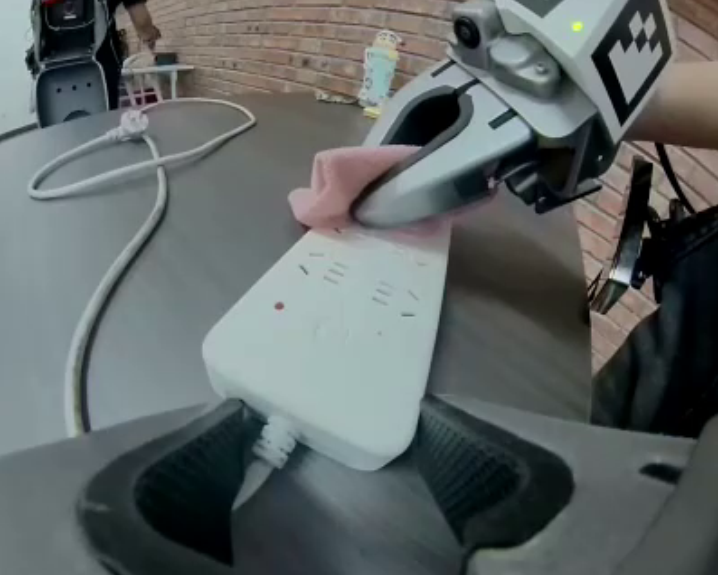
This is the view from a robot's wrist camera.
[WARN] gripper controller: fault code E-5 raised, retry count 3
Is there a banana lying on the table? No, there isn't.
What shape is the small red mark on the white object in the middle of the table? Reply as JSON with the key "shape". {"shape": "round"}
I'd like the distance from the camera to point (359, 131). (in inches) No need to be exact. Don't use digits. Nineteen inches
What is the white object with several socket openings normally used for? It is used to plug in several electrical devices at once.
For this image, determine the depth of point (476, 237). (in inches) No need to be exact. Don't use digits. Ten inches
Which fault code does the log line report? E-5
In terms of depth, which comes first from the camera: point (384, 64) or the cloth at (335, 190)? The cloth at (335, 190)
